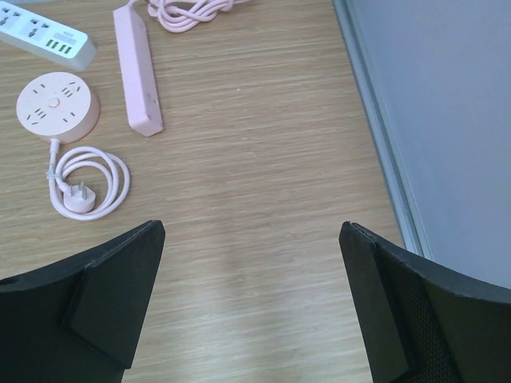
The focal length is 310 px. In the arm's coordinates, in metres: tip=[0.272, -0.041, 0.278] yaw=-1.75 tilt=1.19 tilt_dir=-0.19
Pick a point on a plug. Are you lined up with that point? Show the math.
Plug: pixel (78, 197)
Going straight down, the gripper lands at: (250, 270)
Offset right in the image ≈ -0.220 m
Offset up in the image ≈ 0.086 m
Image right, in the arm's axes = (cos(yaw), sin(yaw)) = (cos(-1.75), sin(-1.75)) = (-0.178, -0.984)
Image up, in the arm's axes = (-sin(yaw), cos(yaw)) = (0.984, -0.178)
Move = offset right · image right + offset up · image up = -0.220 · (-0.178, -0.984) + 0.086 · (0.984, -0.178) = (0.124, 0.201) m
Target = tip + move = (0.272, -0.041) + (0.124, 0.201) = (0.396, 0.160) m
Length of the move = √(0.124² + 0.201²) = 0.236 m
Lined up (within 0.02 m)? 0.236 ≥ 0.02, so no
